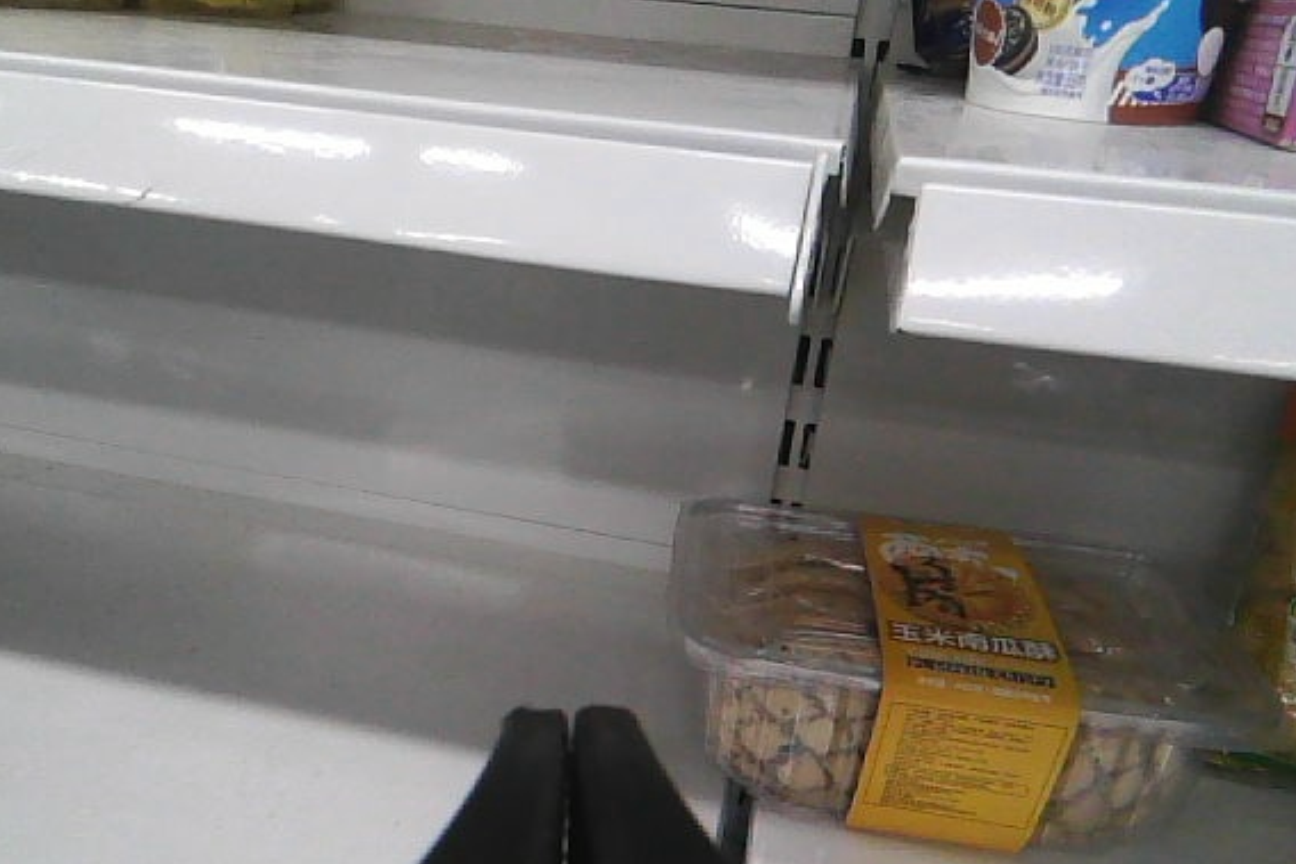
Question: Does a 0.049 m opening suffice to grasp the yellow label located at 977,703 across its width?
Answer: Nope

